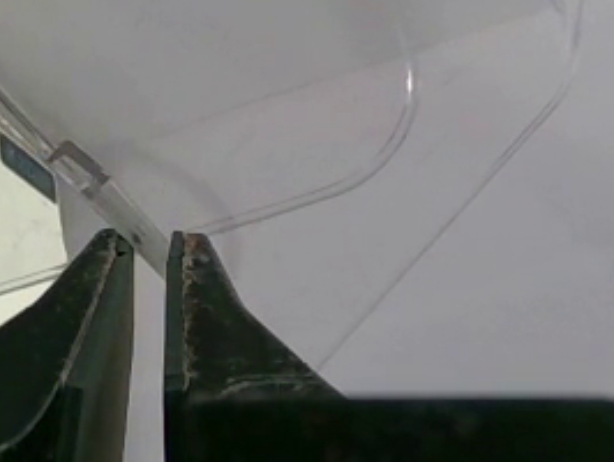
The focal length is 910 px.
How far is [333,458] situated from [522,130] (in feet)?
2.706

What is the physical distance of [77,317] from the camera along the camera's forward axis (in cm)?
10.1

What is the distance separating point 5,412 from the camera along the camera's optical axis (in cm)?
7.4

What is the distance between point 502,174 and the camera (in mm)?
823

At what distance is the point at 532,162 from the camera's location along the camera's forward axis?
819 millimetres

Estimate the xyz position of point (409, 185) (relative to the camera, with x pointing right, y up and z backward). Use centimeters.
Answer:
(9.1, 4.2, -83.8)

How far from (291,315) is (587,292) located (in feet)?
0.806

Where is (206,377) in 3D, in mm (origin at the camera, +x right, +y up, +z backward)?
(-10, -14, -86)

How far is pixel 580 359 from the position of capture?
762mm

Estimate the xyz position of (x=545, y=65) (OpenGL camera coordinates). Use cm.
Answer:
(21.4, 15.1, -84.5)

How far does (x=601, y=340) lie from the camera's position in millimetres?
763

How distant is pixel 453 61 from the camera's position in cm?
86.7

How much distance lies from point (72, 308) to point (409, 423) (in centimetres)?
7.6

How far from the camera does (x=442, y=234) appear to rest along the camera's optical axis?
0.817 metres

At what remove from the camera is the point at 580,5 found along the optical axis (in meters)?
0.858

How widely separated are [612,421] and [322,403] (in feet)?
0.036

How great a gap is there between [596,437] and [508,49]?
859mm
